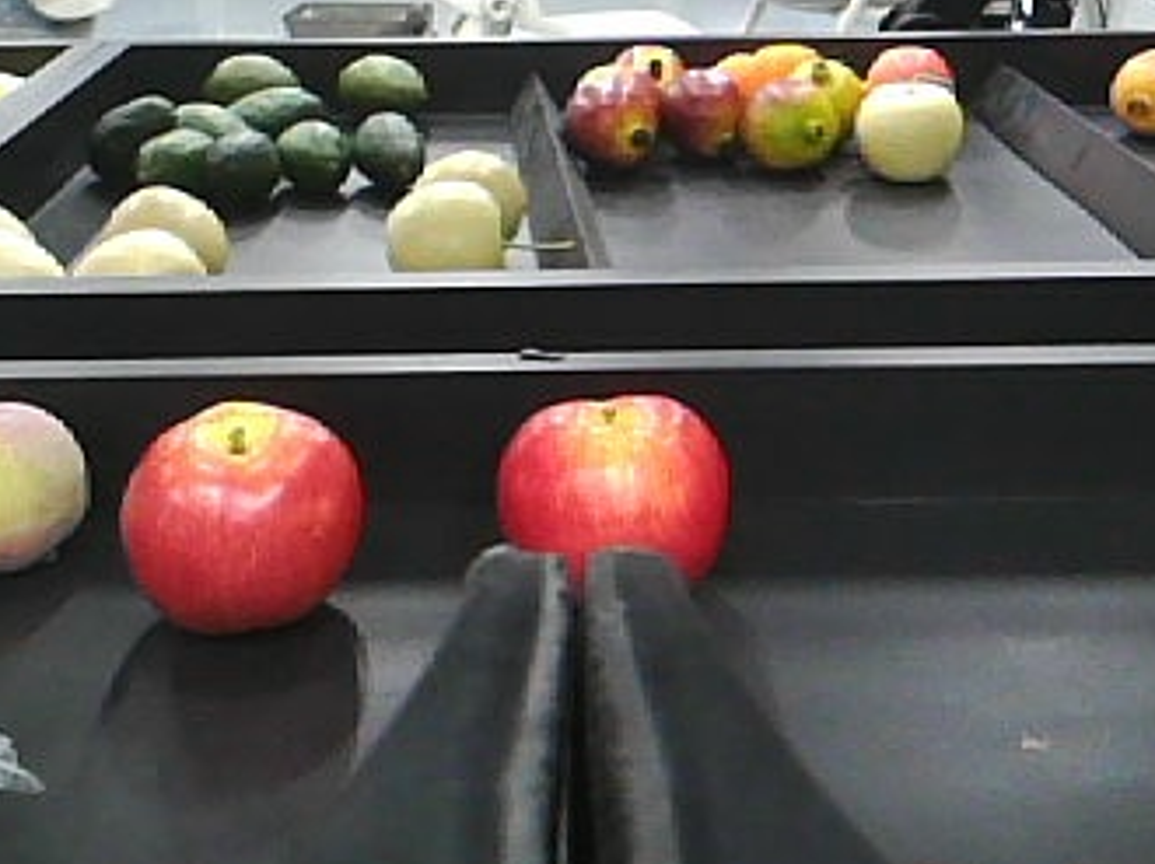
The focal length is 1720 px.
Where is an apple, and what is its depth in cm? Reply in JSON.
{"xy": [246, 501], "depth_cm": 68.2}
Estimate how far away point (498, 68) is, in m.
1.584
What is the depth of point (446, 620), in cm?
72.6
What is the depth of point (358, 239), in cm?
122.2
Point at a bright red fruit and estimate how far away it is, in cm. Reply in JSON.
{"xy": [596, 473], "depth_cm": 69.6}
